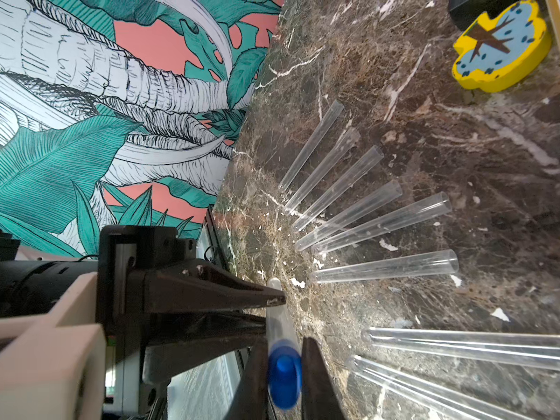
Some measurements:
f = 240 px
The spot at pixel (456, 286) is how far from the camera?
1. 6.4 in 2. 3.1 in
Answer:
1
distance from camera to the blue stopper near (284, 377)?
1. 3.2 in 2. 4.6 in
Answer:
1
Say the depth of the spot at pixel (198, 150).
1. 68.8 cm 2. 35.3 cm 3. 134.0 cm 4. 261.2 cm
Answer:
1
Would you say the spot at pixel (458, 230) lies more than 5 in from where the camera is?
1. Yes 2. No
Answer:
1
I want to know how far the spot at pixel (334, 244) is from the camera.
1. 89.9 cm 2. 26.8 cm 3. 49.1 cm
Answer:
2
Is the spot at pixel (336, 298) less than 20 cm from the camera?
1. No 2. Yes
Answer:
1
